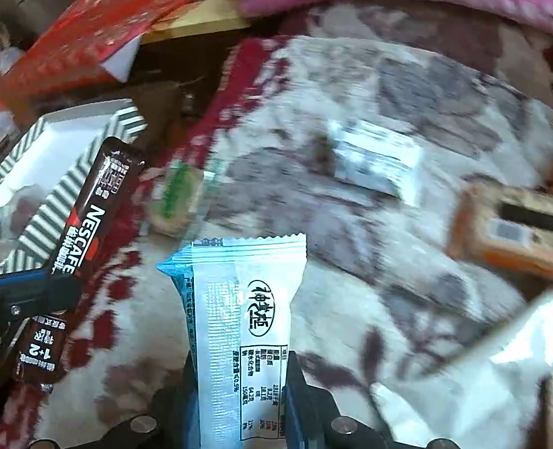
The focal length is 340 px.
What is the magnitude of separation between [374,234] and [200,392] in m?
0.14

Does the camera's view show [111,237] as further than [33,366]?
Yes

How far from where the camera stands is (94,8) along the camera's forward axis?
1139 mm

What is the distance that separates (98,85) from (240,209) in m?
0.81

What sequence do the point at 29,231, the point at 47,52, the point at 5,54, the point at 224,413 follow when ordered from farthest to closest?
1. the point at 5,54
2. the point at 47,52
3. the point at 29,231
4. the point at 224,413

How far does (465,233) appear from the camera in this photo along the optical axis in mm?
190

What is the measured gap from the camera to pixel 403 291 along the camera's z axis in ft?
0.59

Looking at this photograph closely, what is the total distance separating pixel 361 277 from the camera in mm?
189

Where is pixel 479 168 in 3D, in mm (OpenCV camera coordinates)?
(165, -50, 236)

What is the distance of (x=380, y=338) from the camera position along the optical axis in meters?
0.17

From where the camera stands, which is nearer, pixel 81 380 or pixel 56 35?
pixel 81 380

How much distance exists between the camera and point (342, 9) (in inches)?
13.78

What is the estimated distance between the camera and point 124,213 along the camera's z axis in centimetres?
28.8

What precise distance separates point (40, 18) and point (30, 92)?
1.69 metres

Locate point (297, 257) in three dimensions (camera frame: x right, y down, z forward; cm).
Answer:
(0.7, 1.0, 10.7)

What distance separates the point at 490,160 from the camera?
0.792 ft

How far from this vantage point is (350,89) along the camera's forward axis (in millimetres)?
292

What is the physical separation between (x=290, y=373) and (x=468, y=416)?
107 millimetres

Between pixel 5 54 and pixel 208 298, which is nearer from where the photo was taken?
pixel 208 298

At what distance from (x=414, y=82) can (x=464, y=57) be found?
0.298ft

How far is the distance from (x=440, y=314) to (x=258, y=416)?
132 mm

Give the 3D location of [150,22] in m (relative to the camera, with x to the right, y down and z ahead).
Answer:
(-0.235, -0.418, 0.558)

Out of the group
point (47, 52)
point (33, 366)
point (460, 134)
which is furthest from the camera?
point (47, 52)
